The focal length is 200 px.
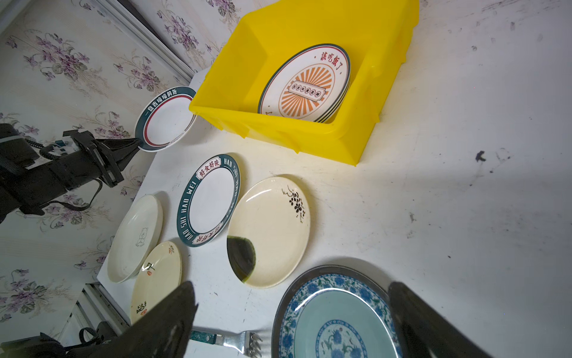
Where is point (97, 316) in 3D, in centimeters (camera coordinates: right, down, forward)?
(-46.4, 31.3, 48.3)

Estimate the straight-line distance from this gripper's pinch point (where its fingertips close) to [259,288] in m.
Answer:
0.194

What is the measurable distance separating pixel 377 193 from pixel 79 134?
1.756 feet

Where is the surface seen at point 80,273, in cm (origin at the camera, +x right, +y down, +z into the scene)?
(-61.0, 26.2, 58.3)

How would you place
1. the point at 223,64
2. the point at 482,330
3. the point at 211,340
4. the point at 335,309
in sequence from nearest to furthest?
the point at 482,330 < the point at 335,309 < the point at 211,340 < the point at 223,64

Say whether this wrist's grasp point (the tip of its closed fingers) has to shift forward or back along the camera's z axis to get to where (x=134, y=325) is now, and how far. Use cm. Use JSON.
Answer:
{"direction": "back", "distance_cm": 2.8}

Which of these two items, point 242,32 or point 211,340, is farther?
point 242,32

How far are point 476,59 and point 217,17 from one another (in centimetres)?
64.9

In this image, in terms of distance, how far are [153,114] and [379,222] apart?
1.872ft

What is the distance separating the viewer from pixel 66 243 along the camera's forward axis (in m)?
0.561

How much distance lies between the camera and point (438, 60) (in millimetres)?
272

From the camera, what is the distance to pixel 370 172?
10.34 inches

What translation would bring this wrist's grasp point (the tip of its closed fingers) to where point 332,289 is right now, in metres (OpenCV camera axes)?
(0.050, 0.070, 0.136)

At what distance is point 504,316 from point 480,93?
0.212 m

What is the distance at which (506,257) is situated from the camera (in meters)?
0.171

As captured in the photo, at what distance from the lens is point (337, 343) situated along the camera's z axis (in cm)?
21.0

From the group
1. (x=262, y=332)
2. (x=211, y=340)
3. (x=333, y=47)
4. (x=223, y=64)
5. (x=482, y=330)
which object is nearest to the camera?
(x=482, y=330)

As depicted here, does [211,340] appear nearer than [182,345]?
No

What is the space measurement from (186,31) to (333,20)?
57.7 cm

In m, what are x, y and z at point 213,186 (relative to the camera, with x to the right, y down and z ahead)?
(-0.163, 0.018, 0.426)

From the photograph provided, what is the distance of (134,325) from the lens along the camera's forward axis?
0.066 m

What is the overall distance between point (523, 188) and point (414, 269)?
0.386 feet

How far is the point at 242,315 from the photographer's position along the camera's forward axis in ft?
0.928

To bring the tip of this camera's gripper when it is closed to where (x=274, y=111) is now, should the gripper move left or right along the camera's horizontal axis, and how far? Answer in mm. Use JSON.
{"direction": "left", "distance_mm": 27}

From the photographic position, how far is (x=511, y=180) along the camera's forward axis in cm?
18.8

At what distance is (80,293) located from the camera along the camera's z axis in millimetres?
581

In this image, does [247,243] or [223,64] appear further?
[223,64]
